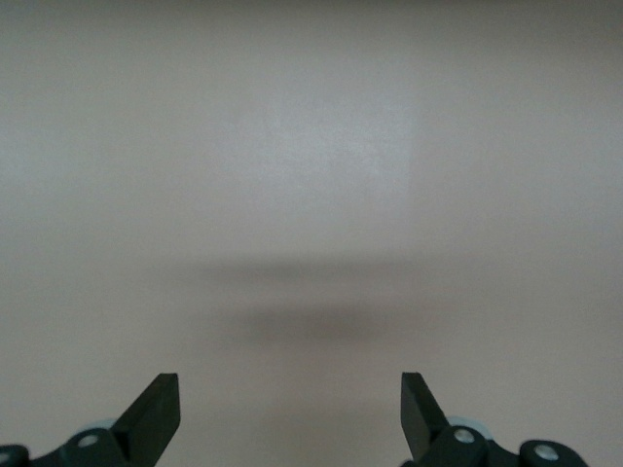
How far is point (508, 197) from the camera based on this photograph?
1.695 feet

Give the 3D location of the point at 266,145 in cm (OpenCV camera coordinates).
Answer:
(-6.6, -12.6, 51.4)

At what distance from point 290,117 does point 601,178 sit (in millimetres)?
433

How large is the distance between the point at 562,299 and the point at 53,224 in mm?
729

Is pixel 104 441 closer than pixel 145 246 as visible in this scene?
Yes

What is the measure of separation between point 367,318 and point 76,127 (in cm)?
48.4

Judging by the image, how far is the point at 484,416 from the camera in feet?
1.795

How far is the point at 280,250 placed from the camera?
0.529 meters

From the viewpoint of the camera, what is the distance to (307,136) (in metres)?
0.512

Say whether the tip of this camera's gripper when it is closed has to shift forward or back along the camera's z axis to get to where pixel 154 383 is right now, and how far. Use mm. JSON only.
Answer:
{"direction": "back", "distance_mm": 28}

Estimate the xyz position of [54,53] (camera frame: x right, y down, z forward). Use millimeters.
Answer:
(-353, -250, 507)

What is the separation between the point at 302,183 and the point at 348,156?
7.4 centimetres

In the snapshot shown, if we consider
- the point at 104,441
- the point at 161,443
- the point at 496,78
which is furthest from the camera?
the point at 496,78

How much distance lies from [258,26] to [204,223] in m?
0.274

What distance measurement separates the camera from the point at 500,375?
541 mm

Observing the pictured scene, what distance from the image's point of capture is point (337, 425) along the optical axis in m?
0.552

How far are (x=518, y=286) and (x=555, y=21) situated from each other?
1.169 ft

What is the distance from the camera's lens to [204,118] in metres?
0.512

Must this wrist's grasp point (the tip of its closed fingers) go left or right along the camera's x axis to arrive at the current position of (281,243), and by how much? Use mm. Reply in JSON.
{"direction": "left", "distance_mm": 35}

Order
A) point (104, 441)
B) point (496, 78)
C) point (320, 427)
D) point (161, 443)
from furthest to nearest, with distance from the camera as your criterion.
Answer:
point (320, 427)
point (496, 78)
point (161, 443)
point (104, 441)

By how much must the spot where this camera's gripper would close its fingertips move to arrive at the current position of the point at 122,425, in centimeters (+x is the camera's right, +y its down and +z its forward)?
(-4.9, -0.4, -4.8)

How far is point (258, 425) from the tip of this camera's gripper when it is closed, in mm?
451

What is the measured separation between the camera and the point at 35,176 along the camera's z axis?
52.3cm

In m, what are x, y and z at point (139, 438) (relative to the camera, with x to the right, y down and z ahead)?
(-0.056, 0.064, 0.119)

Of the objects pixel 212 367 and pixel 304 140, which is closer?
pixel 304 140

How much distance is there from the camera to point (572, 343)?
535 mm

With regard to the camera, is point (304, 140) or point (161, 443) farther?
point (304, 140)
